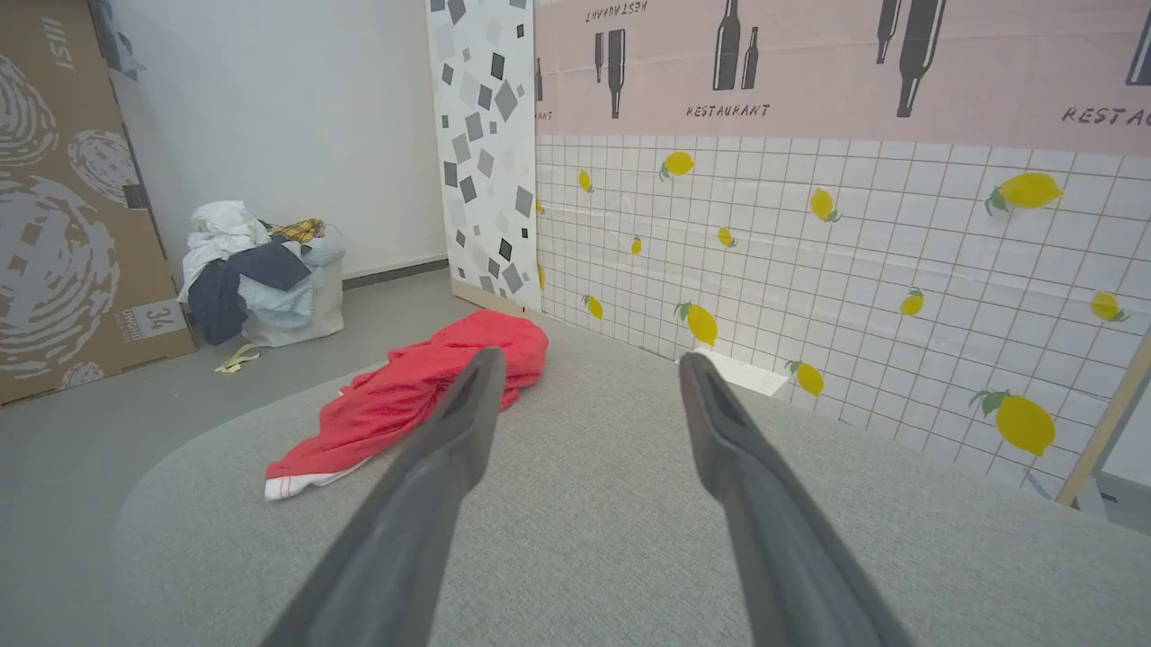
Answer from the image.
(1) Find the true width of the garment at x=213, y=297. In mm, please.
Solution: 154 mm.
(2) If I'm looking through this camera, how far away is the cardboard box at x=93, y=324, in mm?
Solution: 1233 mm.
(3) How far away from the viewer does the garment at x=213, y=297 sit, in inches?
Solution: 50.3 in.
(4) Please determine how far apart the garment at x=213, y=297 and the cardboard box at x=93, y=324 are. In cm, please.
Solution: 35.4 cm.
